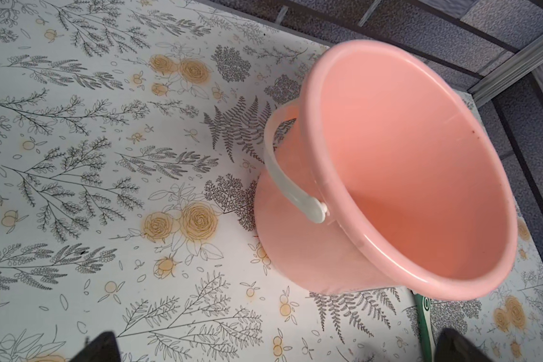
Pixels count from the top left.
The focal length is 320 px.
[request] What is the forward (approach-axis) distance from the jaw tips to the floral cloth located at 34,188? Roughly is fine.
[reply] Counting only the direction the gripper points, the floral cloth located at 34,188 is ahead of the jaw tips by 19 cm.
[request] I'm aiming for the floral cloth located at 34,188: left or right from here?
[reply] The lateral correction needed for the floral cloth located at 34,188 is to the left.
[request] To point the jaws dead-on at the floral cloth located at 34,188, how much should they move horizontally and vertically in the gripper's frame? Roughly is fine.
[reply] In the gripper's own frame, pointing the fingers straight at the floral cloth located at 34,188 calls for a shift of 22 cm left and 6 cm down.
